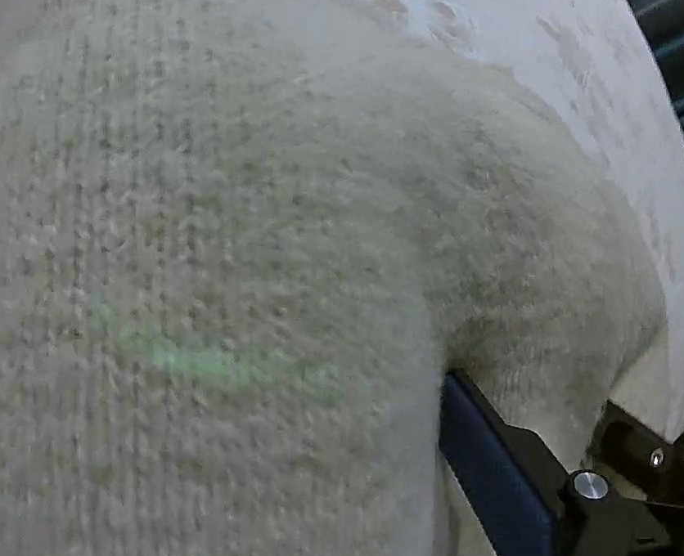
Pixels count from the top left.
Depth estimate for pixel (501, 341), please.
11.6 centimetres or so.
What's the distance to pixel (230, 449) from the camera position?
Looks like 6.5 centimetres.
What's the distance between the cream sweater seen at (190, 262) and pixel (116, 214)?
~1.2 centimetres
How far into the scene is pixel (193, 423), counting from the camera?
About 6.3 centimetres.
